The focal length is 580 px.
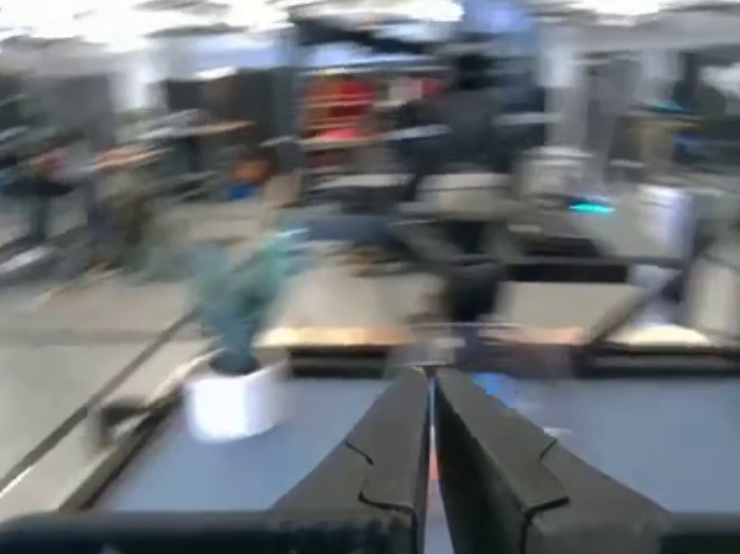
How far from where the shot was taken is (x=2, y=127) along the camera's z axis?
13.344ft

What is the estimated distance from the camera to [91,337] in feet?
10.409

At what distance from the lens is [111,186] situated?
14.319 feet

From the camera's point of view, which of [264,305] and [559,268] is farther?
[559,268]

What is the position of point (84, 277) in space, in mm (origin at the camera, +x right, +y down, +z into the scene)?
(-2118, 3, 4297)

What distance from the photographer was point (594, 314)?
0.952 m

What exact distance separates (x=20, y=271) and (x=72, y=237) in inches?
16.59

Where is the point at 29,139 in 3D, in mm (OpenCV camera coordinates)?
(-2436, -979, 4154)

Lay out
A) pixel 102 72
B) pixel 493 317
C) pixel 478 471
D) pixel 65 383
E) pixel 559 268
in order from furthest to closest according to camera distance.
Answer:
pixel 102 72 > pixel 65 383 > pixel 559 268 > pixel 493 317 > pixel 478 471

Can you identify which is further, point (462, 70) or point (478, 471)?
point (462, 70)

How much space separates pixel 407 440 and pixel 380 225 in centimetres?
105.9

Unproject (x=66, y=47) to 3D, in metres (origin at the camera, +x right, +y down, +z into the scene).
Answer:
(-2.244, -1.700, 4.313)

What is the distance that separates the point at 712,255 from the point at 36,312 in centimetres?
389.4

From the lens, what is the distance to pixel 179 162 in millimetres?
4606

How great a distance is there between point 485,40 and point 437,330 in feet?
1.157

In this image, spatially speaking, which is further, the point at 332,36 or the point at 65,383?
the point at 65,383

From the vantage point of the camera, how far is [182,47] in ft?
14.551

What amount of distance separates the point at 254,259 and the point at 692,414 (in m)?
0.516

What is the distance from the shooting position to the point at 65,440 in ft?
7.055

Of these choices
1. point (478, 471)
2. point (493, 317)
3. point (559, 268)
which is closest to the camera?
point (478, 471)

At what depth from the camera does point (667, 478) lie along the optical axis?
532 mm

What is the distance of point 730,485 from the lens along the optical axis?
0.516 m

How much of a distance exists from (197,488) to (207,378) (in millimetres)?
122
